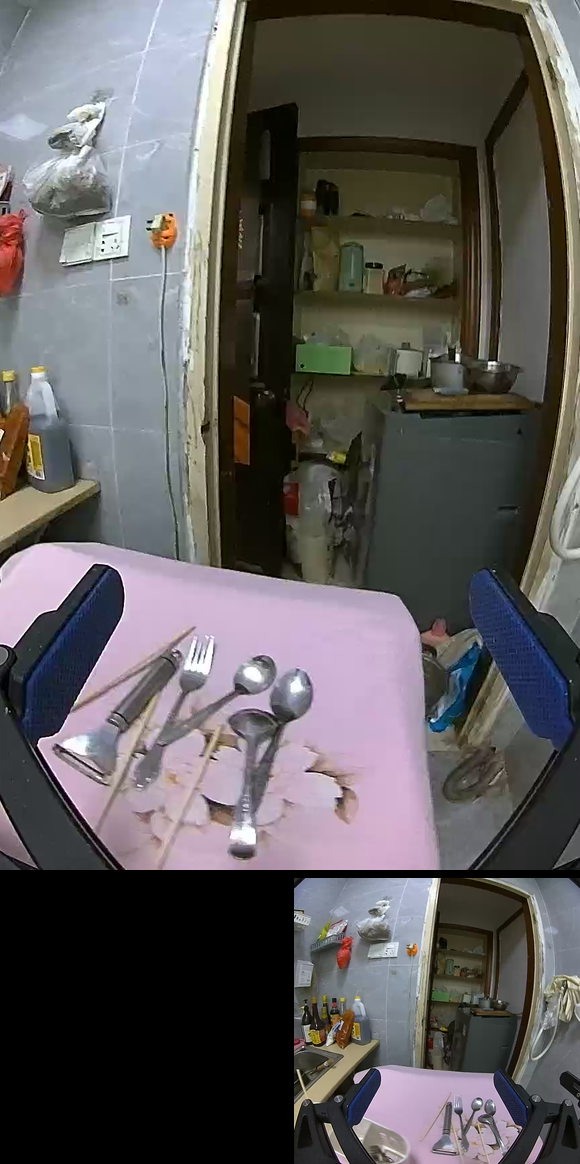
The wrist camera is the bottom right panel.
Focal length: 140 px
Operator: Compute the depth difference, pixel (538,1068) minus pixel (343,1039). I need it in centimetres. Use a full sentence.
Robot: The depth of pixel (538,1068) exceeds that of pixel (343,1039) by 14.4 cm.
Operator: Compute the depth difference, pixel (481,1036) minus the beige counter seen at (356,1052). I need it in centimetres. Use a full sentence.
Robot: The depth of pixel (481,1036) exceeds that of the beige counter seen at (356,1052) by 54.7 cm.
Operator: Compute the depth difference, pixel (508,984) minus pixel (409,1114). I need it in centimetres. Use a full sentence.
Robot: The depth of pixel (508,984) exceeds that of pixel (409,1114) by 108.9 cm.
Operator: Compute the depth difference, pixel (463,922) minus pixel (375,939). I need it in centimetres. Use a full sentence.
Robot: The depth of pixel (463,922) exceeds that of pixel (375,939) by 106.1 cm.
Operator: I'm wondering how far pixel (343,1039) is from the beige counter seen at (356,1052). I need it in centimetres. Use a full sentence.
Robot: In the real scene, the beige counter seen at (356,1052) and pixel (343,1039) are separated by 10.3 cm, point to point.
Operator: Could you work out the distance between pixel (463,922) and pixel (375,939)? I need it in centimetres. Use a full sentence.
Robot: The Euclidean distance from pixel (463,922) to pixel (375,939) measures 166.1 cm.
